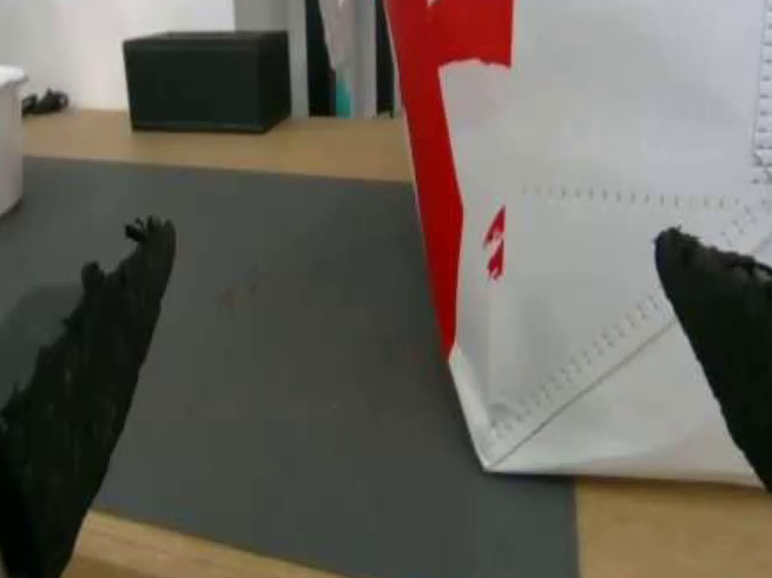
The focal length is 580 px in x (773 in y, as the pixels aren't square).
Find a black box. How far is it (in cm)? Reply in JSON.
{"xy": [193, 80], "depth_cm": 78.3}
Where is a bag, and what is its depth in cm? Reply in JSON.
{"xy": [660, 25], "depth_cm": 21.0}
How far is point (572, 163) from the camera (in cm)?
22.7
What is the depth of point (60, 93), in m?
0.974
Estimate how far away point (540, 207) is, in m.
0.234
